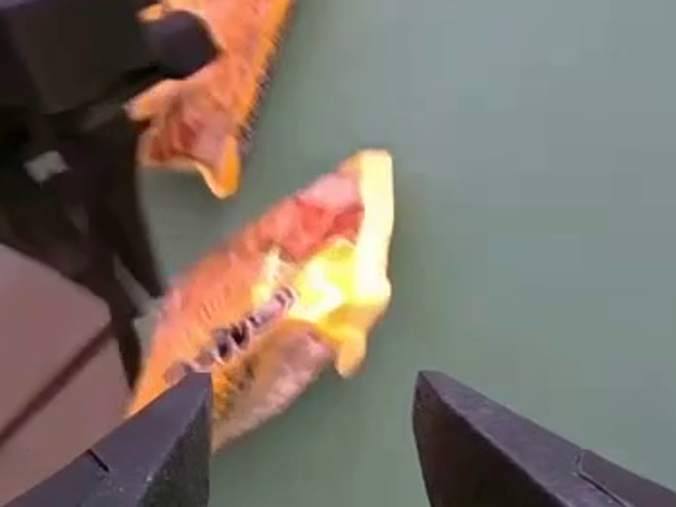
How far must you still advance to be level with the yellow plastic noodle packet seen at 275,306?
a. 11.9 centimeters
b. 5.8 centimeters
Answer: a
Could you work out how far sideways the hand must move to line up with the yellow plastic noodle packet seen at 275,306?
Answer: Left: 0.8 centimeters.
